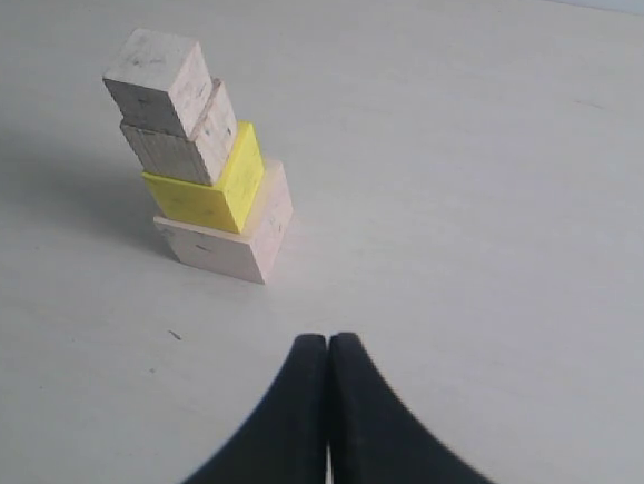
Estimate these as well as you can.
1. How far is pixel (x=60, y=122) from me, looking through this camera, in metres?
Maybe 0.584 metres.
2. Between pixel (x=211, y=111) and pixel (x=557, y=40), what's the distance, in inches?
Best guess: 16.8 inches.
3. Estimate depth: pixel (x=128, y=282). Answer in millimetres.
Somewhere near 489 millimetres.
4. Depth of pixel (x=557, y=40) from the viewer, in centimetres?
It's about 57.9 centimetres away.
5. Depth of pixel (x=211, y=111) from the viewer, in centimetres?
It's about 32.8 centimetres away.
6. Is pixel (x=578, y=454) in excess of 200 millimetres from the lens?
Yes
